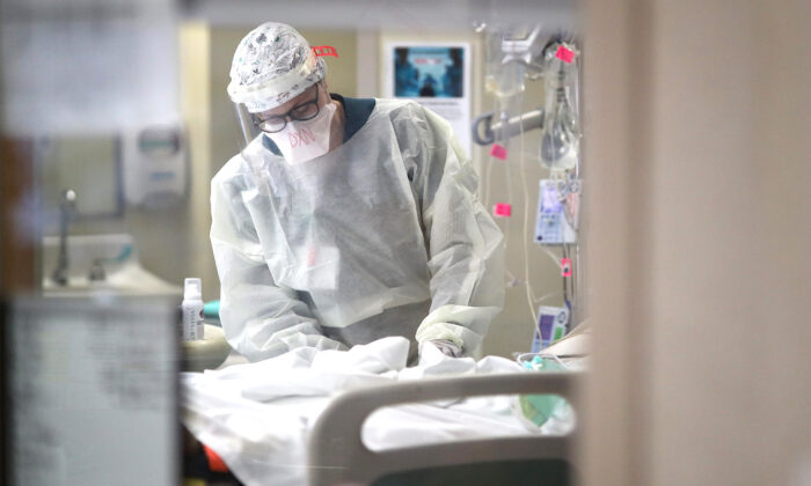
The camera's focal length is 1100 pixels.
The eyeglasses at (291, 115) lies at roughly 2.87 m from the camera.
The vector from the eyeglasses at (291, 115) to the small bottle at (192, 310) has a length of 0.62 m.
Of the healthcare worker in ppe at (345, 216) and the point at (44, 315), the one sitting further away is the healthcare worker in ppe at (345, 216).
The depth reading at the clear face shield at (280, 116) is 2.86 m.
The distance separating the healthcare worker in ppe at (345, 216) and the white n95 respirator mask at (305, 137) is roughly 0.23 m.
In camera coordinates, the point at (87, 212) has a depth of 2.39 m.
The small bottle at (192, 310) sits 2.54 m from the camera.
